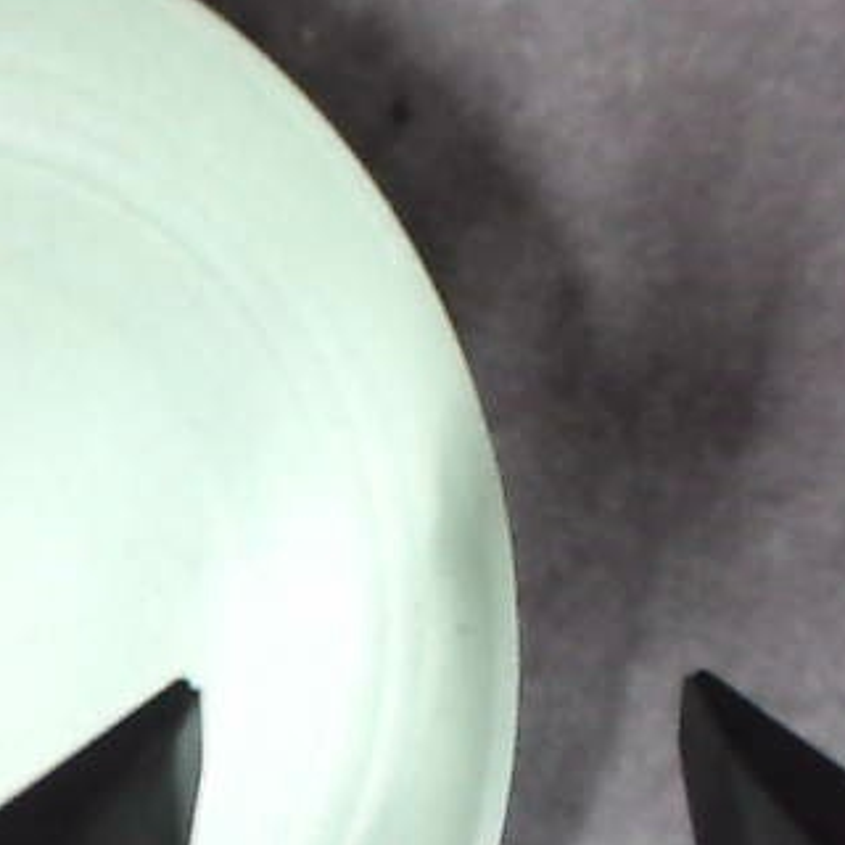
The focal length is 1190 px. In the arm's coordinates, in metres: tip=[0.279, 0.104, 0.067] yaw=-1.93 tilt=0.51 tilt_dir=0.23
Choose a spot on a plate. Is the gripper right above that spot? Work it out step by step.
Plate: pixel (25, 386)
Going straight down, the gripper lands at: (492, 685)
Error right in the image: about -0.076 m
Error up in the image: about 0.039 m
Image right, in the arm's axes = (cos(yaw), sin(yaw)) = (cos(-1.93), sin(-1.93)) = (-0.352, -0.936)
Image up, in the arm's axes = (-sin(yaw), cos(yaw)) = (0.936, -0.352)
Move = error right * image right + error up * image up = -0.076 * (-0.352, -0.936) + 0.039 * (0.936, -0.352) = (0.063, 0.057) m
Goal = tip + move = (0.279, 0.104) + (0.063, 0.057) = (0.342, 0.161) m
Distance to move = sqrt(0.063^2 + 0.057^2) = 0.085 m
Lined up (within 0.02 m)? 0.085 >= 0.02, so no
